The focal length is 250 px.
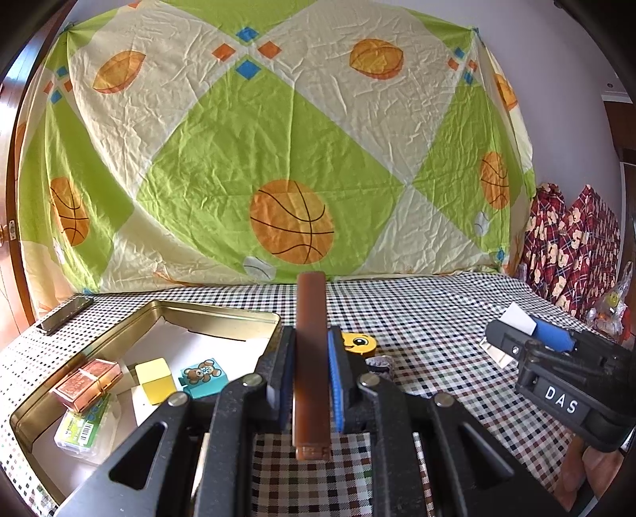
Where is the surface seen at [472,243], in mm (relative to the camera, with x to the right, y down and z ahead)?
(412, -73, 518)

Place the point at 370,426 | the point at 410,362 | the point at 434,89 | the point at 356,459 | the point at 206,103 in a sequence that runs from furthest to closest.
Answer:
the point at 434,89 → the point at 206,103 → the point at 410,362 → the point at 356,459 → the point at 370,426

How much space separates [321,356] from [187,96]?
47.6 cm

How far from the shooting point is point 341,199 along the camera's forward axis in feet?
1.428

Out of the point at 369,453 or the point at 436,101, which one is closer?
the point at 369,453

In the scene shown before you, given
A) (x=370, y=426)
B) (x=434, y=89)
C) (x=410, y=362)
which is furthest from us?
(x=434, y=89)

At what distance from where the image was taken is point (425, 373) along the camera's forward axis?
9.28 inches

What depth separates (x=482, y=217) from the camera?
1.650ft

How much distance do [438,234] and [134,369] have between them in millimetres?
601

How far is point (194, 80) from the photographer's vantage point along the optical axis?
1.009 feet

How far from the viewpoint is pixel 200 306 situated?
0.288m

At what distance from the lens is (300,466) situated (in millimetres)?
139

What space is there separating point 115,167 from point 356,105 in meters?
0.488

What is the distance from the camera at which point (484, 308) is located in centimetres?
37.5

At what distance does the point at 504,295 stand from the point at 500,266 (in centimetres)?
17.9

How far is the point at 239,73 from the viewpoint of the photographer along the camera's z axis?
32.3cm

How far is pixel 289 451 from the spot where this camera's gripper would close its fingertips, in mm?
110

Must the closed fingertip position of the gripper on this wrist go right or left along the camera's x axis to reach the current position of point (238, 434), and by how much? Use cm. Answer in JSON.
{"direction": "left", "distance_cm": 1.9}

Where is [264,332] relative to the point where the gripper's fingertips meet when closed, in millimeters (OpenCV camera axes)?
(-55, 37, 151)

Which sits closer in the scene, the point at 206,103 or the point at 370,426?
the point at 370,426

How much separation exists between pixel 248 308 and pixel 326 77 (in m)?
0.455

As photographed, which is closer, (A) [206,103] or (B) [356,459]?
(B) [356,459]

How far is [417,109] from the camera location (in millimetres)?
402

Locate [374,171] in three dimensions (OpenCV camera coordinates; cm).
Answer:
(12.2, -19.3, 43.0)

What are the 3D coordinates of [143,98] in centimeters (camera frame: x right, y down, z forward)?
(-32.1, -33.4, 29.1)

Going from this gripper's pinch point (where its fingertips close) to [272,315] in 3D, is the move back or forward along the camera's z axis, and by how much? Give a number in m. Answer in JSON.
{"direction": "forward", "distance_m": 0.139}

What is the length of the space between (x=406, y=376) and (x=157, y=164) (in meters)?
0.506
